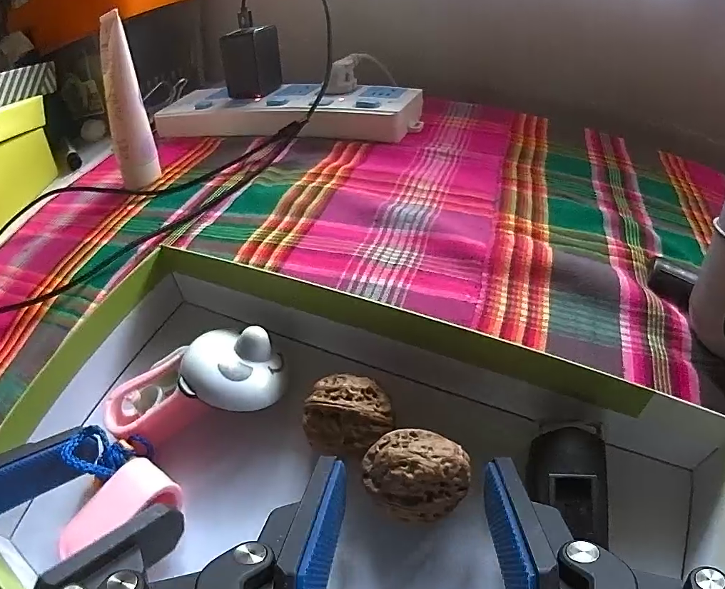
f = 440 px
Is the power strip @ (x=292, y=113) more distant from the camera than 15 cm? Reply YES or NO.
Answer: YES
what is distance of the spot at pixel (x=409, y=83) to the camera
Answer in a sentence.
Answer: Seen from the camera, the spot at pixel (x=409, y=83) lies at a depth of 47.1 cm.
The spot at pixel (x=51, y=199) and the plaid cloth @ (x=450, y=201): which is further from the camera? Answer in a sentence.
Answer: Between the spot at pixel (x=51, y=199) and the plaid cloth @ (x=450, y=201), the greater distance from the camera belongs to the spot at pixel (x=51, y=199).
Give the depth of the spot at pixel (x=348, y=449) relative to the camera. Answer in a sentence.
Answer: The camera sees the spot at pixel (x=348, y=449) at a depth of 12.8 cm.
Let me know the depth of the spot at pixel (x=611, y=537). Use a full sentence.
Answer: The distance from the camera to the spot at pixel (x=611, y=537) comes out to 10.9 cm.
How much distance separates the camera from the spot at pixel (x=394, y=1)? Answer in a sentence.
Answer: The picture puts the spot at pixel (x=394, y=1) at a depth of 41.6 cm.
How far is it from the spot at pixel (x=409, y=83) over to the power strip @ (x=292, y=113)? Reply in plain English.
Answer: Straight-line distance, the spot at pixel (x=409, y=83) to the power strip @ (x=292, y=113): 20.0 cm.
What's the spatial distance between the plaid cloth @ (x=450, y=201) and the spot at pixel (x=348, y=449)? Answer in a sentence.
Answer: Going straight from the plaid cloth @ (x=450, y=201) to the spot at pixel (x=348, y=449) covers 17.6 cm.
